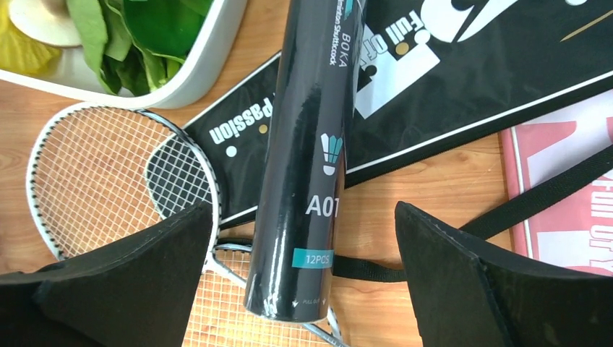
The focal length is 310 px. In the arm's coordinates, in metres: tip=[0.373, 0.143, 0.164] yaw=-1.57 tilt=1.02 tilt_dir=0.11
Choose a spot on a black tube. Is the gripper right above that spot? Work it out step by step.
Black tube: at (290, 270)
Going straight down, the gripper lands at: (316, 210)
Offset right in the picture: about -0.018 m
Offset up in the picture: about -0.041 m
Picture right, in the arm's axes = (cos(yaw), sin(yaw)) = (cos(-1.57), sin(-1.57)) = (0.001, -1.000)
Picture up, in the arm's axes = (-sin(yaw), cos(yaw)) = (1.000, 0.001)
Move = offset right * picture right + offset up * picture up = -0.018 * (0.001, -1.000) + (-0.041) * (1.000, 0.001) = (-0.041, 0.018) m
Target = tip + move = (0.373, 0.143) + (-0.041, 0.018) = (0.332, 0.161) m
Distance to move = sqrt((-0.041)^2 + 0.018^2) = 0.045 m
Lined up (within 0.02 m)? 0.045 >= 0.02, so no
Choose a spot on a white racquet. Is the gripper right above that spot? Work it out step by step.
White racquet: at (107, 184)
Going straight down, the gripper lands at: (316, 210)
Offset right in the picture: about -0.247 m
Offset up in the picture: about 0.031 m
Picture right, in the arm's axes = (cos(yaw), sin(yaw)) = (cos(-1.57), sin(-1.57)) = (0.001, -1.000)
Picture up, in the arm's axes = (-sin(yaw), cos(yaw)) = (1.000, 0.001)
Move = offset right * picture right + offset up * picture up = -0.247 * (0.001, -1.000) + 0.031 * (1.000, 0.001) = (0.031, 0.247) m
Target = tip + move = (0.373, 0.143) + (0.031, 0.247) = (0.404, 0.390) m
Distance to move = sqrt(0.031^2 + 0.247^2) = 0.249 m
Lined up (within 0.02 m)? 0.249 >= 0.02, so no
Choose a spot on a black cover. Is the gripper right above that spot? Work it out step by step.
Black cover: at (509, 74)
Going straight down, the gripper lands at: (316, 210)
Offset right in the picture: about 0.157 m
Offset up in the picture: about 0.112 m
Picture right, in the arm's axes = (cos(yaw), sin(yaw)) = (cos(-1.57), sin(-1.57)) = (0.001, -1.000)
Picture up, in the arm's axes = (-sin(yaw), cos(yaw)) = (1.000, 0.001)
Move = offset right * picture right + offset up * picture up = 0.157 * (0.001, -1.000) + 0.112 * (1.000, 0.001) = (0.112, -0.157) m
Target = tip + move = (0.373, 0.143) + (0.112, -0.157) = (0.485, -0.014) m
Distance to move = sqrt(0.112^2 + (-0.157)^2) = 0.193 m
Lined up (within 0.02 m)? 0.193 >= 0.02, so no
